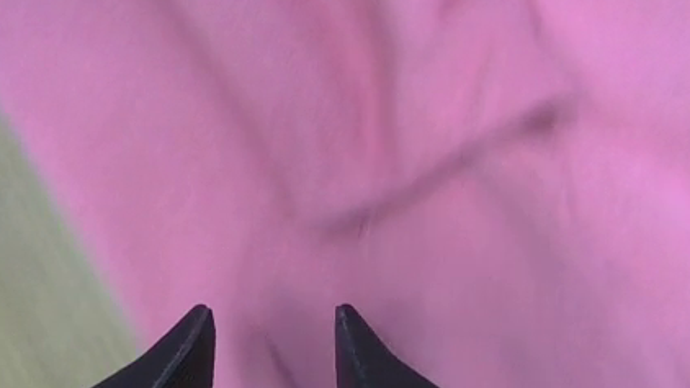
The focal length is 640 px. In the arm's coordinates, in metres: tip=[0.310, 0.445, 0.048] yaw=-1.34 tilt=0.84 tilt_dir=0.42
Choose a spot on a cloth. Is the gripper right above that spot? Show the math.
Cloth: pixel (476, 90)
Where the gripper would land: (294, 302)
Offset right in the picture ≈ 0.048 m
Offset up in the picture ≈ 0.054 m
Picture right, in the arm's axes = (cos(yaw), sin(yaw)) = (cos(-1.34), sin(-1.34)) = (0.229, -0.973)
Picture up, in the arm's axes = (-sin(yaw), cos(yaw)) = (0.973, 0.229)
Move = offset right · picture right + offset up · picture up = 0.048 · (0.229, -0.973) + 0.054 · (0.973, 0.229) = (0.064, -0.034) m
New position = tip + move = (0.310, 0.445) + (0.064, -0.034) = (0.374, 0.411) m
Length of the move = √(0.064² + (-0.034)²) = 0.072 m
Lined up (within 0.02 m)? 0.072 ≥ 0.02, so no
